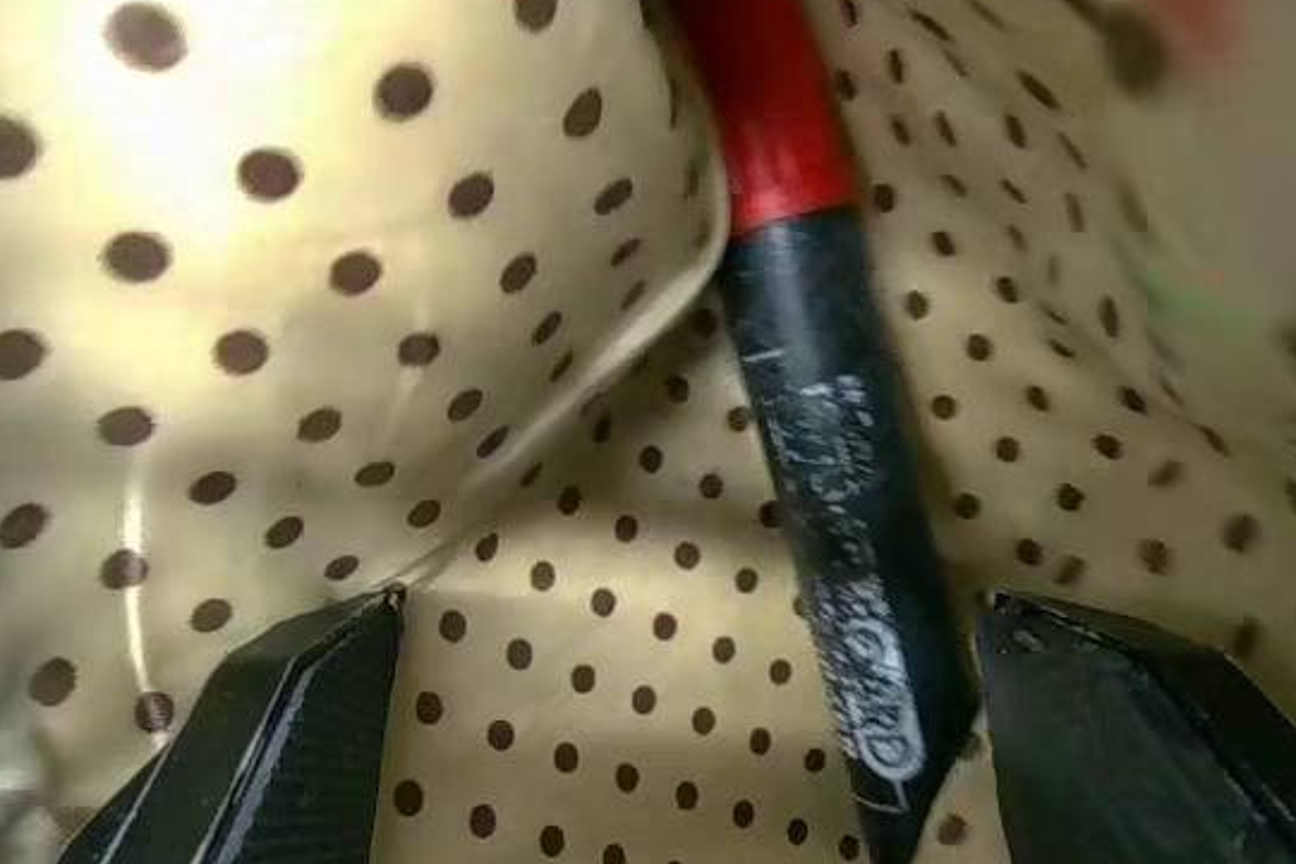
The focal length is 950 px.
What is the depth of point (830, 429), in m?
0.103
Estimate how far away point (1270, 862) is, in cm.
6.1
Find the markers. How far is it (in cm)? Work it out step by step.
Position in the image: (839, 589)
Edges: (759, 434), (906, 400)
Size in pixels = √((906 − 759)² + (434 − 400)²) = 151 px
True size ≈ 1.6 cm
Depth = focal length × true size ÷ size in pixels = 950 × 1.6 ÷ 151 = 10.1 cm
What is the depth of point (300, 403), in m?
0.079
